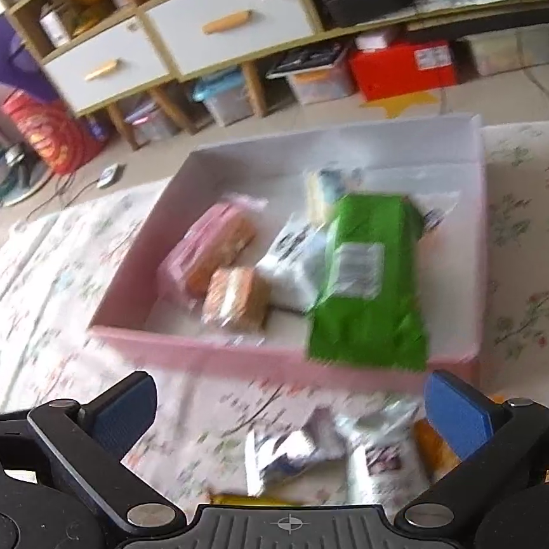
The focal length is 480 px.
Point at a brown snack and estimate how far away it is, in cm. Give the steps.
Position in the image: (235, 304)
Edge pixels: (230, 331), (244, 267)
Apparent size = sqrt((244 - 230)^2 + (331 - 267)^2) = 66 px
Real size: about 4.2 cm
Distance = focal length * real size / apparent size = 480 * 4.2 / 66 = 30.5 cm
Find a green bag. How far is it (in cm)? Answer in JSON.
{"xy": [366, 316], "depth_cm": 20.7}
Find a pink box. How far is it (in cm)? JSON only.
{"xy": [426, 158], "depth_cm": 34.9}
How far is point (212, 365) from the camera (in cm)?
28.2
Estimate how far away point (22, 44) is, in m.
1.12
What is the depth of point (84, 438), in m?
0.07
